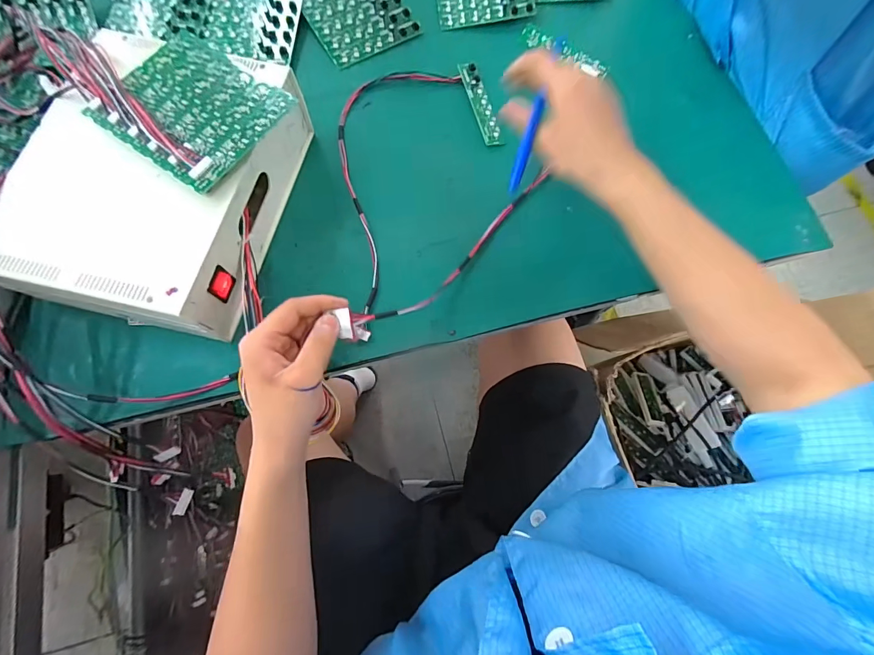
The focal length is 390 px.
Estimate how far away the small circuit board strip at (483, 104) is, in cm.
45.1
